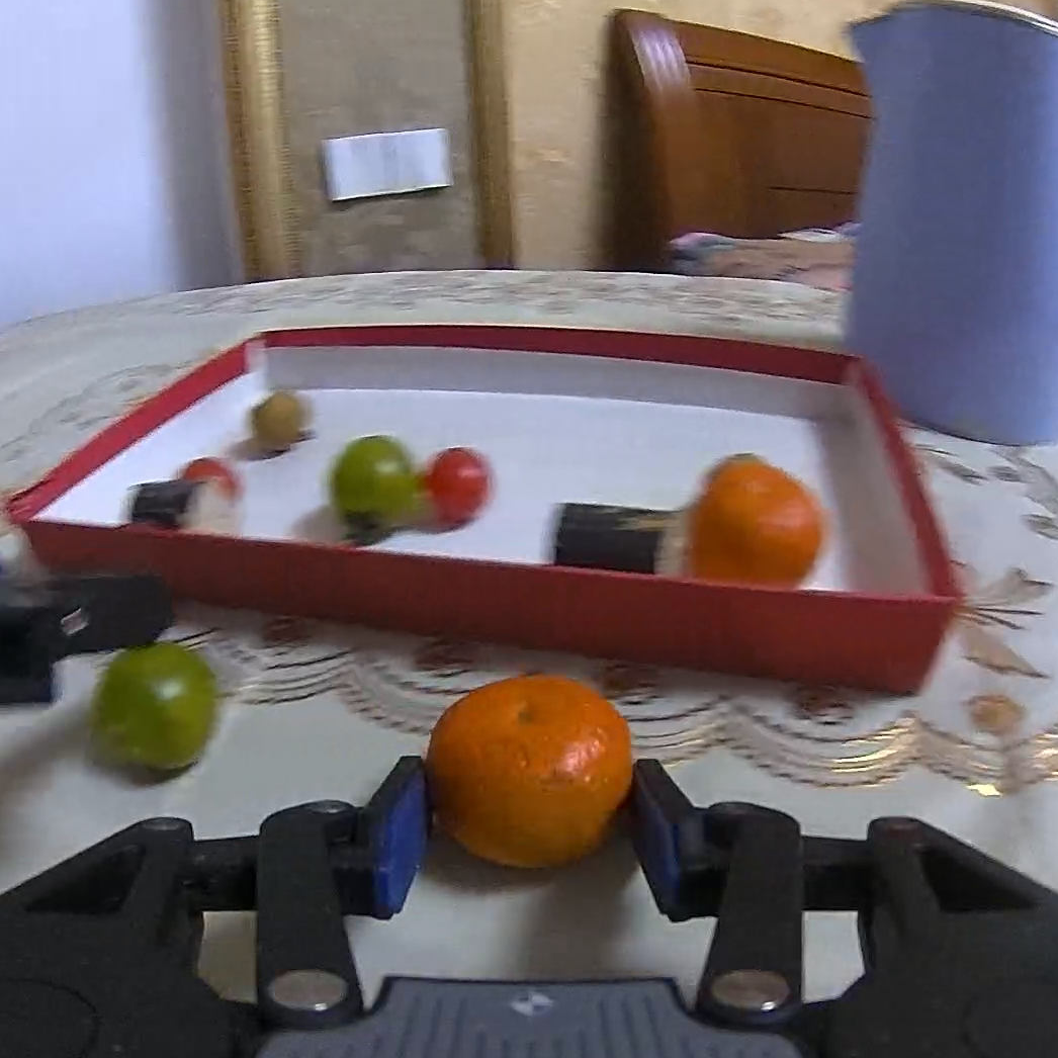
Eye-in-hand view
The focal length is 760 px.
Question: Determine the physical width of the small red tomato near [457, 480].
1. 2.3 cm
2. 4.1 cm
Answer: 1.

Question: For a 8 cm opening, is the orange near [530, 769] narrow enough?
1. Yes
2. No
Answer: 1.

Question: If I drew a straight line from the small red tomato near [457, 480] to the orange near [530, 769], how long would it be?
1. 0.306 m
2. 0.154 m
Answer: 2.

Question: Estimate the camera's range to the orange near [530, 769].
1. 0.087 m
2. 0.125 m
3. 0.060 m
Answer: 2.

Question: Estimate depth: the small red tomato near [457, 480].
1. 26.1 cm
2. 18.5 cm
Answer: 1.

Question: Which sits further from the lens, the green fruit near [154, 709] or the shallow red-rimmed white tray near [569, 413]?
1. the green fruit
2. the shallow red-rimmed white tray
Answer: 2.

